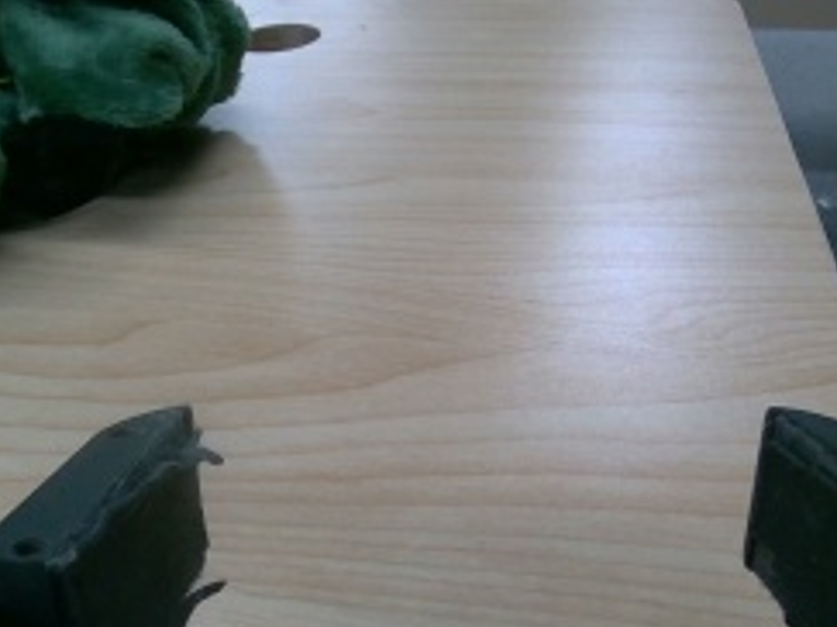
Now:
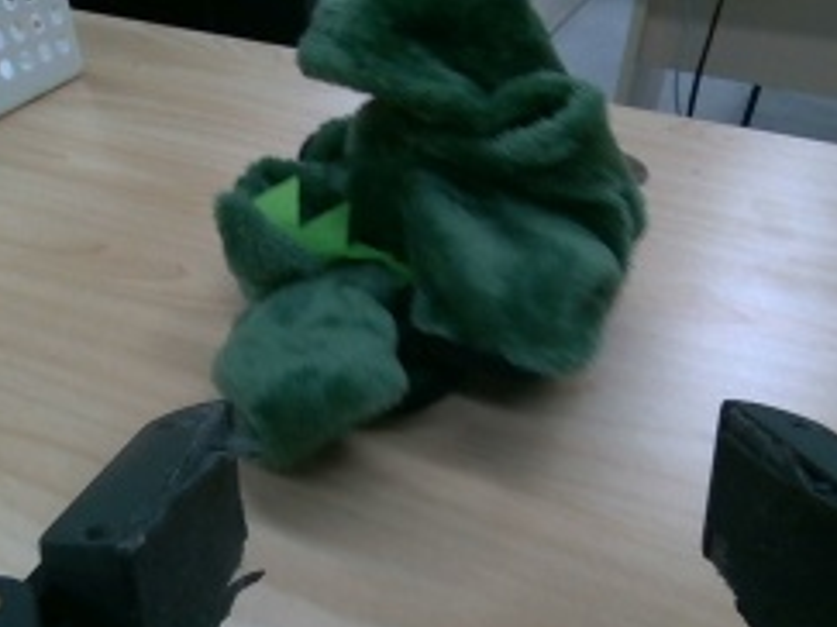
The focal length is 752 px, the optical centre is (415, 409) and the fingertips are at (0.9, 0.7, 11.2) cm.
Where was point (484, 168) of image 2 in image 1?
out of view
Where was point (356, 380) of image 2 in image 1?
out of view
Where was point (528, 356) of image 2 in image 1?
[98, 110]
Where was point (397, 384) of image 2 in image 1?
out of view
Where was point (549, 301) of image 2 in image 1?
[113, 65]
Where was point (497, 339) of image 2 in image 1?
[71, 101]
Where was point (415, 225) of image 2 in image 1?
[4, 33]
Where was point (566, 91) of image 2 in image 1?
out of view
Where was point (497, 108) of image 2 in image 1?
out of view
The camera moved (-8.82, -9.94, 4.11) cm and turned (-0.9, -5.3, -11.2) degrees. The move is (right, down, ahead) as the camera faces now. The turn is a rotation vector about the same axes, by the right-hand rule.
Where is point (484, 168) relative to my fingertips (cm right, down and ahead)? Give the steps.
In image 1: out of view, so can't triangulate
Depth by eye: about 21.0 cm
Right of the camera = (x - centre x) * depth / focal length = (484 - 415) * 21.0 / 752 = 1.9 cm
Down from the camera = (y - centre y) * depth / focal length = (168 - 409) * 21.0 / 752 = -6.7 cm
From the fingertips = (right, down, depth) - fingertips = (1.9, -6.7, 21.0) - (0.9, 0.7, 11.2) = (1.0, -7.4, 9.8) cm
Would the fingertips close on that exact spot? no
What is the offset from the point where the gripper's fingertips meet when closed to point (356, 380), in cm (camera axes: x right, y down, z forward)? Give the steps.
In image 1: out of view, so can't triangulate
Depth by eye: about 19.4 cm
Right of the camera = (x - centre x) * depth / focal length = (356 - 415) * 19.4 / 752 = -1.5 cm
Down from the camera = (y - centre y) * depth / focal length = (380 - 409) * 19.4 / 752 = -0.7 cm
From the fingertips = (right, down, depth) - fingertips = (-1.5, -0.7, 19.4) - (0.9, 0.7, 11.2) = (-2.4, -1.4, 8.2) cm
Would the fingertips close on that exact spot? no
